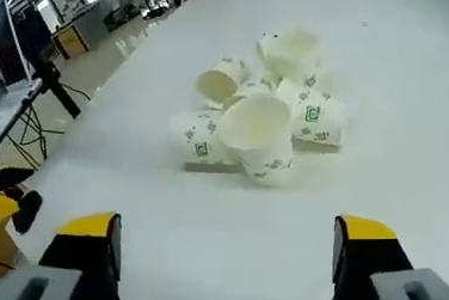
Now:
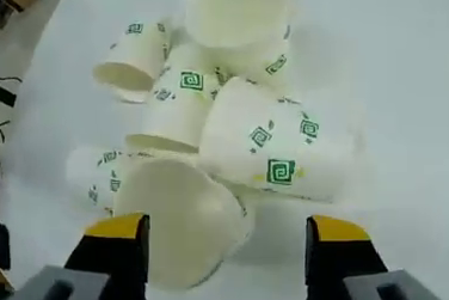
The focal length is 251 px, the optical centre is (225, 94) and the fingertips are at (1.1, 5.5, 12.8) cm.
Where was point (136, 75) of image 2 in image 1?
[226, 85]
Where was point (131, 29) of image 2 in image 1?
[225, 59]
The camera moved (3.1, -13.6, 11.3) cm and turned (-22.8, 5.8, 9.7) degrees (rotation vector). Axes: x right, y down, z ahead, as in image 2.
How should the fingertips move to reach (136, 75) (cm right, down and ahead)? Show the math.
Match in image 1: (226, 85)
Lens distortion: small
With the camera's turn undone = (226, 85) rotated by (22.8, -5.8, -9.7) degrees = (188, -20)
Disparity in y = -20 - 75 = -95 px
Pixels from centre = -20 - 94 = -114 px
Depth = (focal length · move down - pixels from centre · move ahead) / disparity = (251 · (-13.6) - (-114) · 11.3) / (-95) = (-3413.6 - (-1288.2)) / (-95) = -2125.4 / (-95) = 22.4 cm
Right of the camera ≈ -8.2 cm
Down from the camera ≈ -1.7 cm
From the fingertips = (right, down, depth) - fingertips = (-8.2, -1.7, 22.4) - (1.1, 5.5, 12.8) = (-9.3, -7.2, 9.6) cm
Between the fingers? no
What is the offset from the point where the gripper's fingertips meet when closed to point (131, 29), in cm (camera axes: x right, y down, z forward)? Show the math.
Match in image 1: (225, 59)
Lens distortion: small
With the camera's turn undone = (225, 59) rotated by (22.8, -5.8, -9.7) degrees = (181, -52)
Disparity in y = -52 - 29 = -81 px
Pixels from centre = -52 - 94 = -146 px
Depth = (focal length · move down - pixels from centre · move ahead) / disparity = (251 · (-13.6) - (-146) · 11.3) / (-81) = (-3413.6 - (-1649.8)) / (-81) = -1763.8 / (-81) = 21.8 cm
Right of the camera ≈ -8.7 cm
Down from the camera ≈ -6.1 cm
From the fingertips = (right, down, depth) - fingertips = (-8.7, -6.1, 21.8) - (1.1, 5.5, 12.8) = (-9.8, -11.6, 9.0) cm
Between the fingers? no
